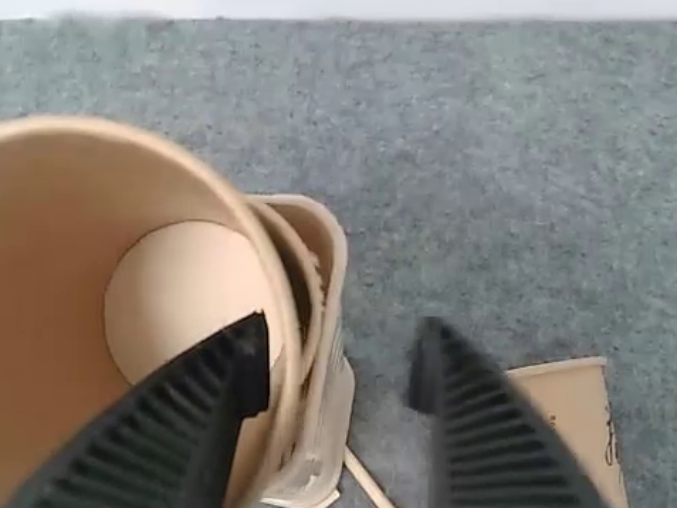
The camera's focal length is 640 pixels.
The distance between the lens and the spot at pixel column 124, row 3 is 40.0 cm.
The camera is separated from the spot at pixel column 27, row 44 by 40.3 cm.
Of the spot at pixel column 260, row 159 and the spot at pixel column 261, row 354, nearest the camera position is the spot at pixel column 261, row 354.
